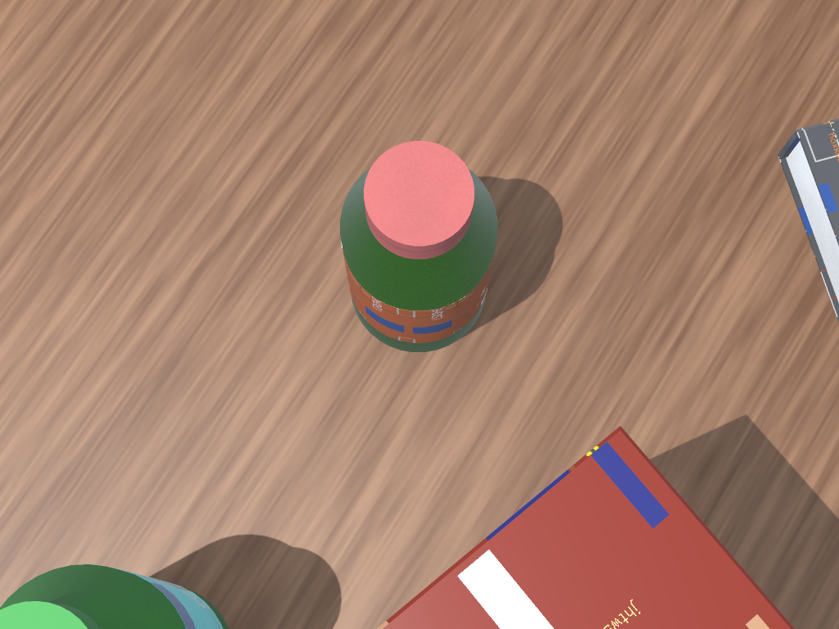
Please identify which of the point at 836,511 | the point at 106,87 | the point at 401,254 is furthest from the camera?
the point at 106,87

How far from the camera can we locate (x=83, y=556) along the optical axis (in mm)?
445

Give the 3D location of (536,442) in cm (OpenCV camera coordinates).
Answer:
(3.9, 4.2, 45.4)

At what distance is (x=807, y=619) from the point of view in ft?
1.45

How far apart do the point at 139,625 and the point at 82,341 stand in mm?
156

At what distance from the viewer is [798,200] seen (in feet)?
1.55

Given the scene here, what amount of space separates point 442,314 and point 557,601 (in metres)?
0.15

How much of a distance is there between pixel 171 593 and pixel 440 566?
104 millimetres

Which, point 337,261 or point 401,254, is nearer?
point 401,254

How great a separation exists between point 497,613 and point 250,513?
0.19 meters

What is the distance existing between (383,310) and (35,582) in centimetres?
13.2

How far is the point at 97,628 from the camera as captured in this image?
0.31 metres

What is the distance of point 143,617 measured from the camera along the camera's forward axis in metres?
0.33

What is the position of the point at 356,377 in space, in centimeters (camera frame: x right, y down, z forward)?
(-2.1, 2.1, 45.9)

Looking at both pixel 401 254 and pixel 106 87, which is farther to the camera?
pixel 106 87

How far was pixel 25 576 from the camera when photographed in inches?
17.45

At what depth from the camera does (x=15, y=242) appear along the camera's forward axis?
470mm

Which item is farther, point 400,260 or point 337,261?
point 337,261

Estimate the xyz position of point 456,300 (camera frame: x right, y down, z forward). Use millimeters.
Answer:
(11, -4, 403)

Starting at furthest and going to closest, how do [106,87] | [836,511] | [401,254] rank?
[106,87]
[836,511]
[401,254]

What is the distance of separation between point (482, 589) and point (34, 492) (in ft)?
0.74

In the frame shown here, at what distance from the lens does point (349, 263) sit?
1.305 feet

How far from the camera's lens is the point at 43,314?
464 mm
